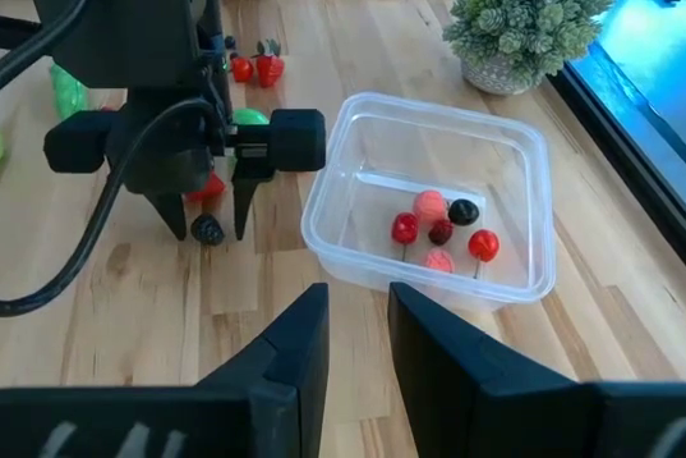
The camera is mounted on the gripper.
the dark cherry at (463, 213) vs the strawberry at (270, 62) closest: The dark cherry.
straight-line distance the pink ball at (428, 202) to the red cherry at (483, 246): 5.7 cm.
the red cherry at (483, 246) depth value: 33.7 cm.
